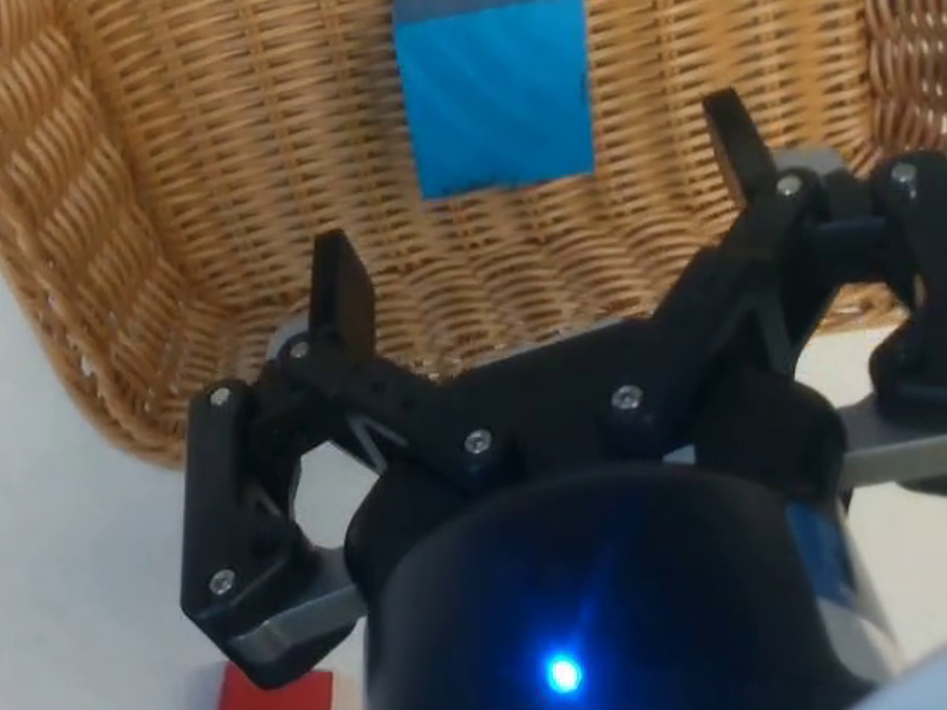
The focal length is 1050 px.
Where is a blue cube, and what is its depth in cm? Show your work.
Location: (491, 38)
Endpoints: (404, 93), (587, 64)
Span in pixels = √((587 − 404)² + (93 − 64)²) = 185 px
Real span ≈ 4.9 cm
Depth = focal length × real span / span in pixels = 1050 × 4.9 / 185 = 27.8 cm
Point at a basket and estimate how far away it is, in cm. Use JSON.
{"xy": [158, 83], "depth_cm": 33.5}
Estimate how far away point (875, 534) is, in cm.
44.8
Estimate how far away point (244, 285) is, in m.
0.369
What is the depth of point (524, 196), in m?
0.352
